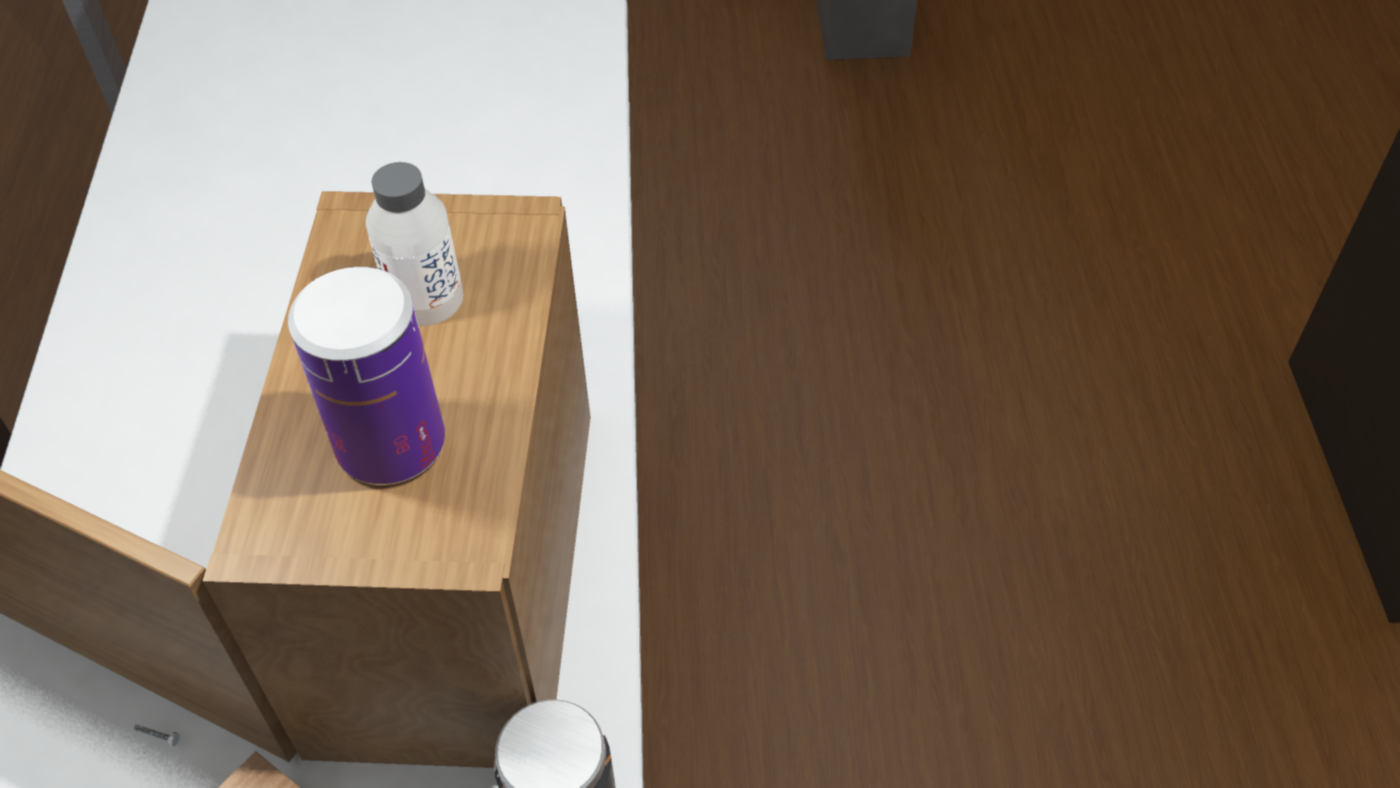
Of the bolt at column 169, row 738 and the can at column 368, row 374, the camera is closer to the can.
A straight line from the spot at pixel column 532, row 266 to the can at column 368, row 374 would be 21.3 cm long.
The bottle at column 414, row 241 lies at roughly 86.3 cm from the camera.
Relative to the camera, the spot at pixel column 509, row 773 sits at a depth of 86.8 cm.
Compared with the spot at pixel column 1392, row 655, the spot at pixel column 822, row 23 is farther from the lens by 86.6 cm.
